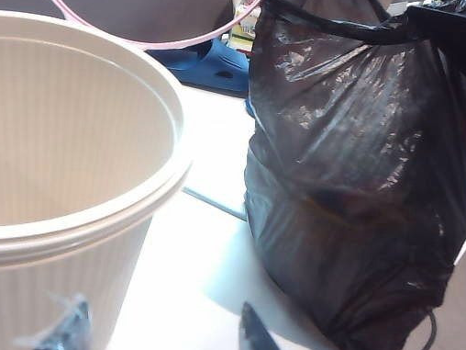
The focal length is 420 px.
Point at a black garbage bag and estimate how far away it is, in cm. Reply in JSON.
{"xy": [360, 158], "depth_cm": 38.1}
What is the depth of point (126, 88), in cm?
36.2
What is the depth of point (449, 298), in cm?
158.2
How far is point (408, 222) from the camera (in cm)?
36.5
